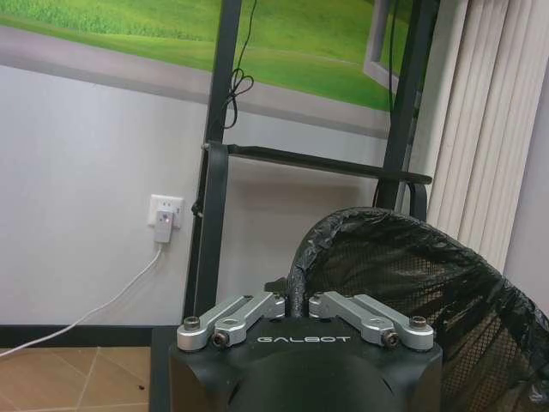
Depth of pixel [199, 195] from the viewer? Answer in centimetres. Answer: Approx. 78.9 cm
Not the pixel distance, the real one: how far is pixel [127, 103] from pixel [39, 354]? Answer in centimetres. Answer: Approx. 66.9 cm
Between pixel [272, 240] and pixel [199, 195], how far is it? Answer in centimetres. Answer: Approx. 30.3 cm
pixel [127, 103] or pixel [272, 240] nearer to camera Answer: Pixel [127, 103]
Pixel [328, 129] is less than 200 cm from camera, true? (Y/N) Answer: Y
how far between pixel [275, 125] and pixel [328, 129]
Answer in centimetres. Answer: Approx. 16.5 cm
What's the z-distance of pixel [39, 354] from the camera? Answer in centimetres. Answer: Approx. 83.7 cm
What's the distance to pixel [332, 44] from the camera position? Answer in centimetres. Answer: Approx. 96.2 cm
